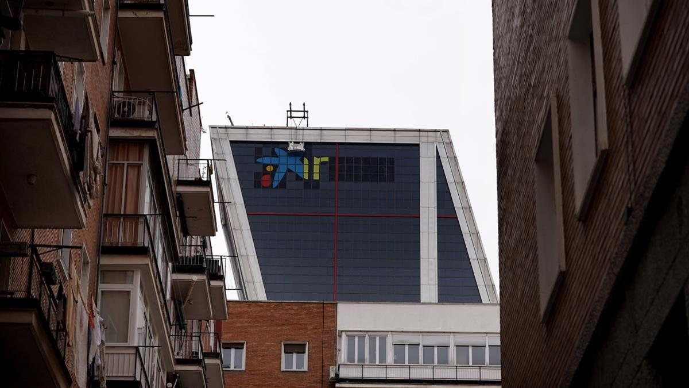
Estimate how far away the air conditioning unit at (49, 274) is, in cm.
1620.3
